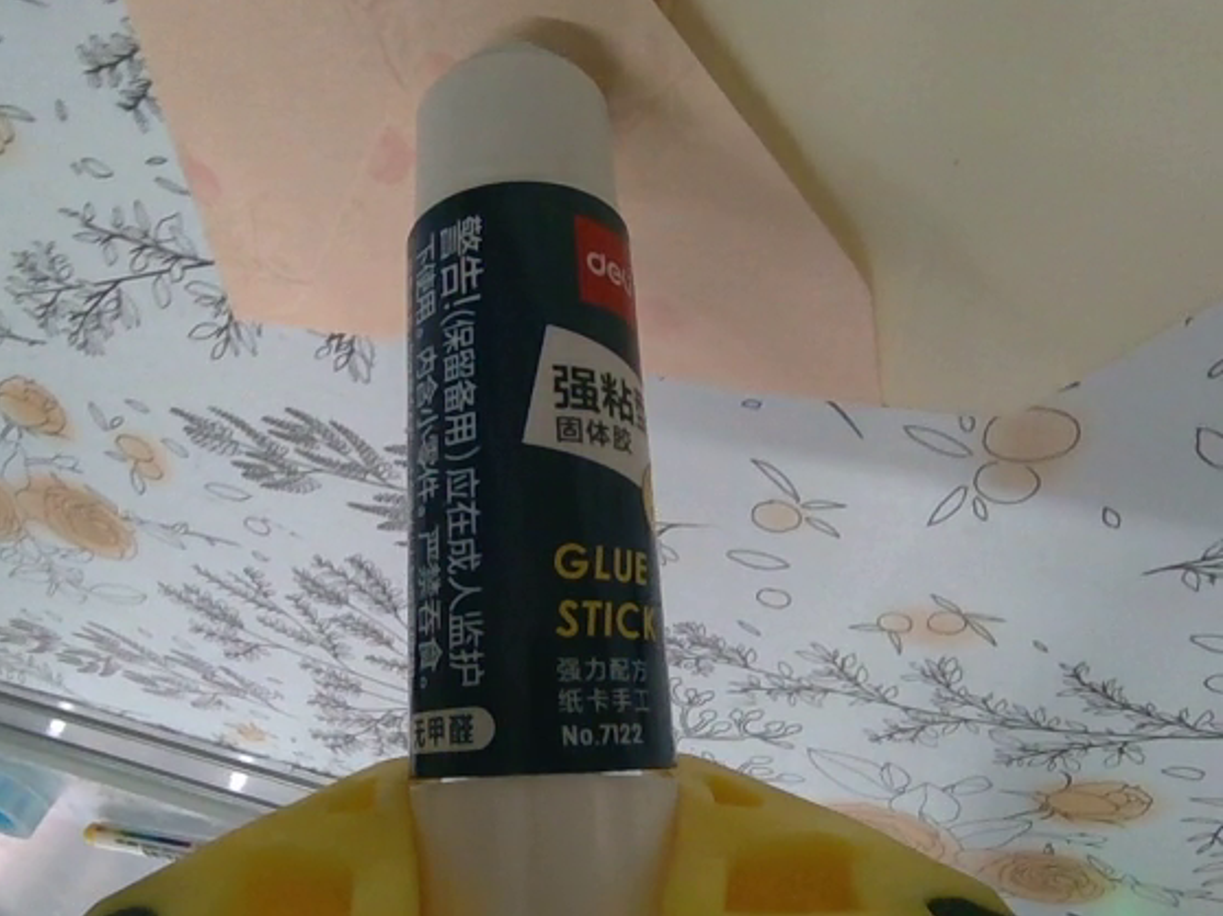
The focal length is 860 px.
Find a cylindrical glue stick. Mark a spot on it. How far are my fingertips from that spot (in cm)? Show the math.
Where the fingertips would meet: pixel (538, 803), depth ~ 9.3 cm
Cylindrical glue stick: pixel (544, 796), depth ~ 7.3 cm
Forward = object depth - fingertip depth = 7.3 - 9.3 = -2.0 cm
Right of the fingertips ~ 0.0 cm
Down from the fingertips ~ -0.8 cm
Distance = sqrt(forward**2 + right**2 + down**2) = sqrt((-2.0)**2 + 0.0**2 + (-0.8)**2) = 2.2 cm
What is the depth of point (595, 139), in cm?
9.5
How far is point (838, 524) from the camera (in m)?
0.15
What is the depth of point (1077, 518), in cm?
13.6
